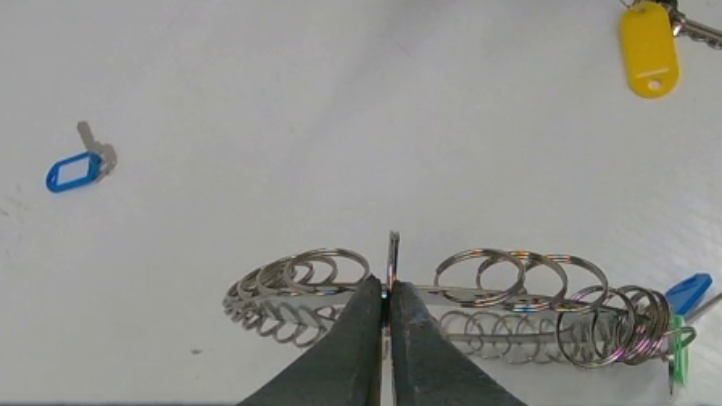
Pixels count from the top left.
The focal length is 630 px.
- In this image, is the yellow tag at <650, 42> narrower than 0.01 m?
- no
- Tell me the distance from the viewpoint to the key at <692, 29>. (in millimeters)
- approximately 291 mm
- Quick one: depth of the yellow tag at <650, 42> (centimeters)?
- approximately 29.4 cm
